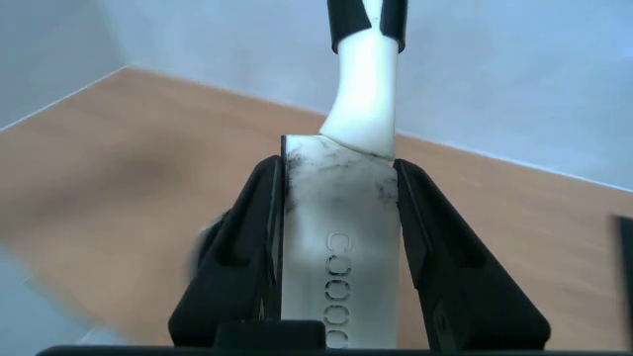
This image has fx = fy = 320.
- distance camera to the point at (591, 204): 0.54m
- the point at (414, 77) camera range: 0.63m
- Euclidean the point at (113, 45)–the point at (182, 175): 0.60m
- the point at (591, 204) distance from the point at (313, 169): 0.63m
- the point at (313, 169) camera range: 0.13m
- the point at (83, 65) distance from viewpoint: 0.93m
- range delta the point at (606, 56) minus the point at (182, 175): -0.22m
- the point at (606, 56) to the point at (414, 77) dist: 0.28m
